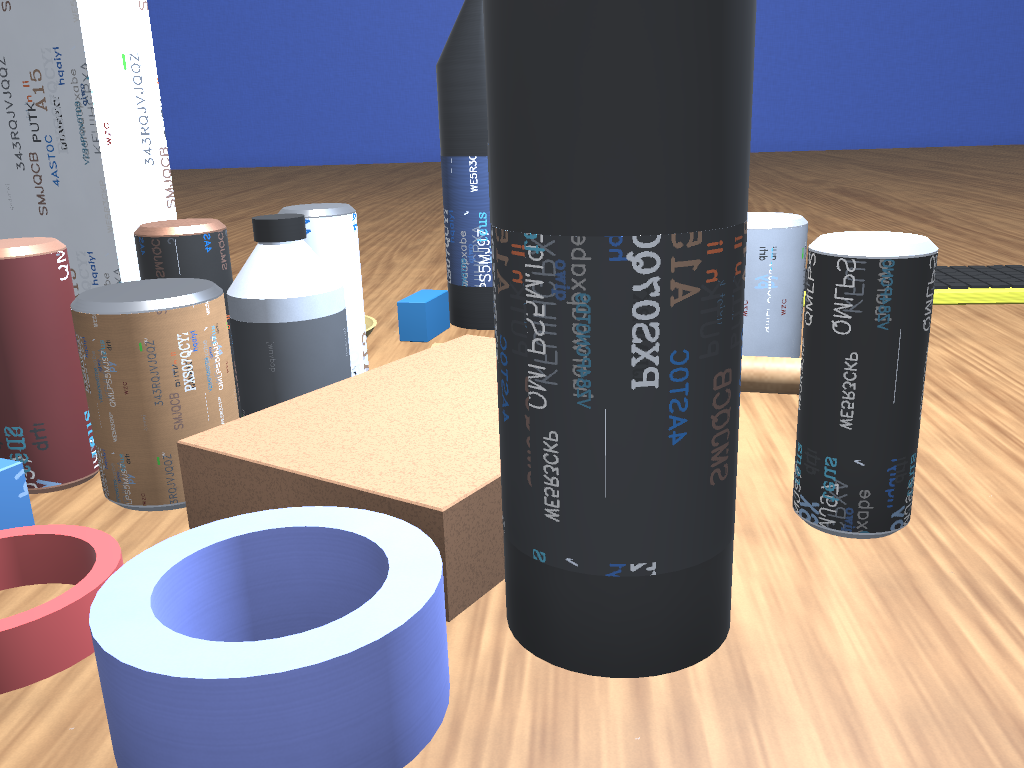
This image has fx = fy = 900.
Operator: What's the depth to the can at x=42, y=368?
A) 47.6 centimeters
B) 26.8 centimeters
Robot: A
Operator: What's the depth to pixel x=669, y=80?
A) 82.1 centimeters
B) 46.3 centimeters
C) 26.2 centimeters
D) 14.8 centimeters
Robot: C
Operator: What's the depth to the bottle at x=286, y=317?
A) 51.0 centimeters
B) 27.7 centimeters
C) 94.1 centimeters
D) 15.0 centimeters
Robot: A
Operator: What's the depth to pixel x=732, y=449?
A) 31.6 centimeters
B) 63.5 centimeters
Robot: A
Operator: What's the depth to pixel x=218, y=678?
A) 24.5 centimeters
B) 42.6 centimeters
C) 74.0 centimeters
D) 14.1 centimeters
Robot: A
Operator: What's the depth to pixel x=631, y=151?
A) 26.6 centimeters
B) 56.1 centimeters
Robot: A
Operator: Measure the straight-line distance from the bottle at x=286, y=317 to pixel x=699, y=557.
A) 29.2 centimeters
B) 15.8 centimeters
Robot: A
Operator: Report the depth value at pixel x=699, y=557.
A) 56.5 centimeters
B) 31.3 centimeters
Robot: B
